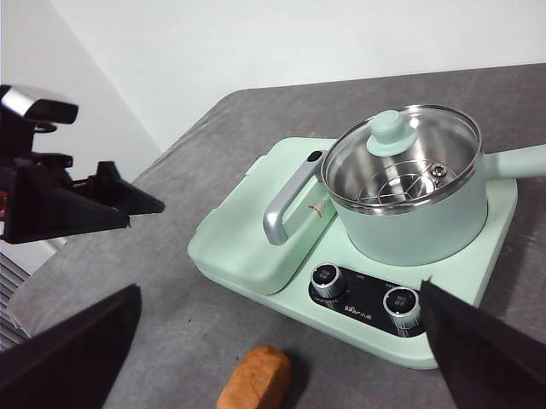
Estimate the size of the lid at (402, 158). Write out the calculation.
Physical span ≈ 15.3 cm
Edges: (327, 186), (478, 132)
Apparent span = √((478 - 327)² + (186 - 132)²) = 160 px
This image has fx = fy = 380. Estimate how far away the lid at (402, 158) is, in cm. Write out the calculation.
Distance = focal length × physical span / apparent span = 380 × 15.3 / 160 = 36.3 cm
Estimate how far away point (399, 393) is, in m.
0.367
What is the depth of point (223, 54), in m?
1.046
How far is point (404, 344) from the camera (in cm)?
34.3
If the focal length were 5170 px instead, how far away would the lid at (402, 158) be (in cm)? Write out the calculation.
Distance = focal length × physical span / apparent span = 5170 × 15.3 / 160 = 494.4 cm
